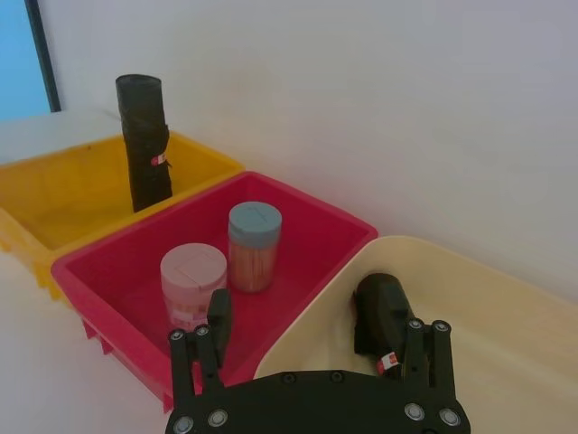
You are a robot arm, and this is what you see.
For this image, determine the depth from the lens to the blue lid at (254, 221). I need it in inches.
12.9
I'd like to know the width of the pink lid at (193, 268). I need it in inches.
1.9
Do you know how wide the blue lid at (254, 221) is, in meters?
0.047
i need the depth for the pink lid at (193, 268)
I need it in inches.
10.5
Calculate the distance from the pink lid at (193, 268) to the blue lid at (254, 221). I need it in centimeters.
8.1
